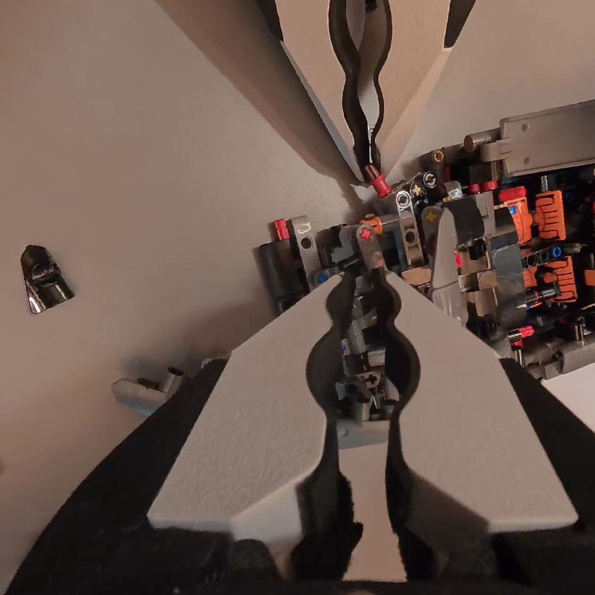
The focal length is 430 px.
Question: What's the camera depth reading for the surface at column 160, row 306?
Answer: Approx. 18.8cm

Question: what depth is the surface at column 11, row 133 at
Answer: Approx. 17.1cm

Question: Give the depth of the surface at column 296, row 14 relative to the camera.
Answer: Approx. 15.4cm

